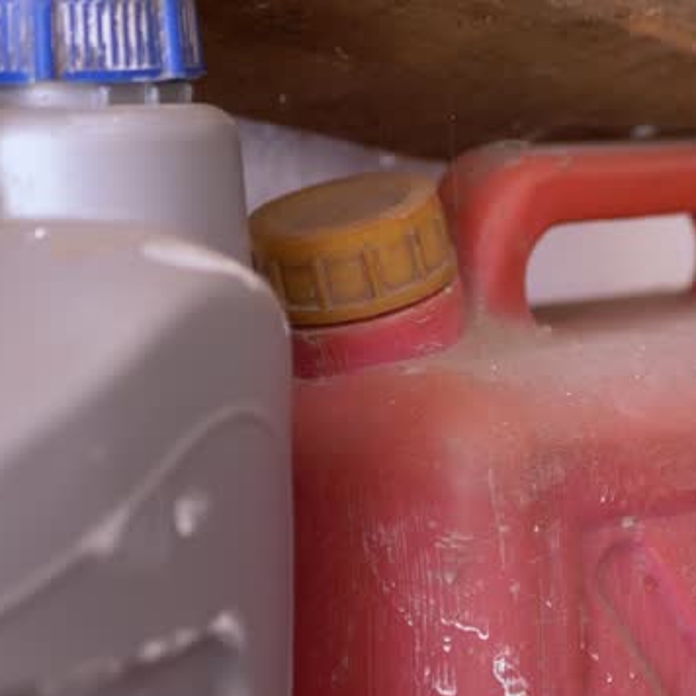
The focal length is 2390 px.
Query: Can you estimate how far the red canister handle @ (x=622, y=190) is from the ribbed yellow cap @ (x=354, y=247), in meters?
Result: 0.104 meters
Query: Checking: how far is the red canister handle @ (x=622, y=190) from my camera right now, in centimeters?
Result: 67.5 centimeters
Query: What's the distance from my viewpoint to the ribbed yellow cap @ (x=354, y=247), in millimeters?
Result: 603 millimeters
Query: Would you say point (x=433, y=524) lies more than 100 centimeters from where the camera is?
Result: No
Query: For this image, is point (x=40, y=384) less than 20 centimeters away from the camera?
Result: No
